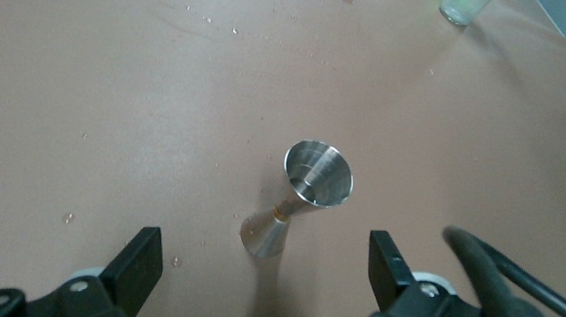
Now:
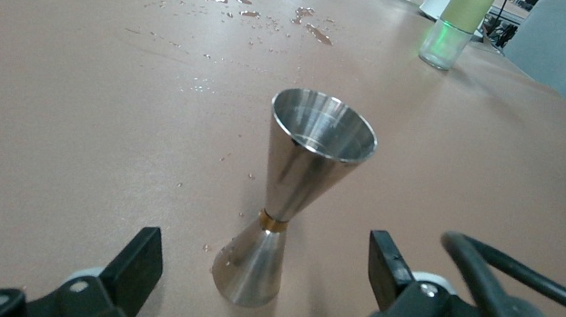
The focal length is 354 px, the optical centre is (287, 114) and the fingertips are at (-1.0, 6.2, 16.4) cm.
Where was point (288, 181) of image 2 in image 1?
[290, 201]
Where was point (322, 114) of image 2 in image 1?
[323, 155]
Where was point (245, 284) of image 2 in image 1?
[260, 247]
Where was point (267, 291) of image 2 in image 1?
[277, 248]
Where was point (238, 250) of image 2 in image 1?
[257, 226]
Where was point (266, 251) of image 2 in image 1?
[276, 230]
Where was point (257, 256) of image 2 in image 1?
[269, 233]
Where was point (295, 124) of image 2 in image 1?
[298, 164]
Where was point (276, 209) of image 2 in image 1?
[284, 209]
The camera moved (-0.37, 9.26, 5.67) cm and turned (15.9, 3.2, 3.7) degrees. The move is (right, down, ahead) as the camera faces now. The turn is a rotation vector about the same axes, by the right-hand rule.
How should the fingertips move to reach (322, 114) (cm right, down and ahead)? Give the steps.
In image 1: (323, 155)
Lens distortion: small
Without the rotation = (323, 155) rotated by (-15.9, -3.2, -3.7) degrees = (311, 258)
Parallax in y = 258 - 114 = 144 px
Pixels from centre = 258 - 114 = 144 px
Depth = (focal length * move down - pixels from centre * move ahead) / parallax = (354 * 9.26 - 144 * 5.67) / 144 = (3278.04 - 816.48) / 144 = 2461.56 / 144 = 17.1 cm
Right of the camera = (x - centre x) * depth / focal length = (322 - 287) * 17.1 / 354 = 1.7 cm
Down from the camera = (y - centre y) * depth / focal length = (114 - 114) * 17.1 / 354 = 0.0 cm
Offset = (right, down, depth) - fingertips = (1.7, 0.0, 17.1) - (-1.0, 6.2, 16.4) = (2.7, -6.2, 0.7) cm
Between the fingers? no
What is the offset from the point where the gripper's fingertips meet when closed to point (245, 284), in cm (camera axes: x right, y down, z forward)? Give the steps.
In image 1: (260, 247)
Lens distortion: small
Without the rotation = (260, 247) rotated by (-15.9, -3.2, -3.7) degrees = (247, 380)
Parallax in y = 380 - 284 = 96 px
Pixels from centre = 380 - 114 = 266 px
Depth = (focal length * move down - pixels from centre * move ahead) / parallax = (354 * 9.26 - 266 * 5.67) / 96 = (3278.04 - 1508.22) / 96 = 1769.82 / 96 = 18.4 cm
Right of the camera = (x - centre x) * depth / focal length = (245 - 287) * 18.4 / 354 = -2.2 cm
Down from the camera = (y - centre y) * depth / focal length = (284 - 114) * 18.4 / 354 = 8.8 cm
Offset = (right, down, depth) - fingertips = (-2.2, 8.8, 18.4) - (-1.0, 6.2, 16.4) = (-1.2, 2.6, 2.0) cm
Between the fingers? no
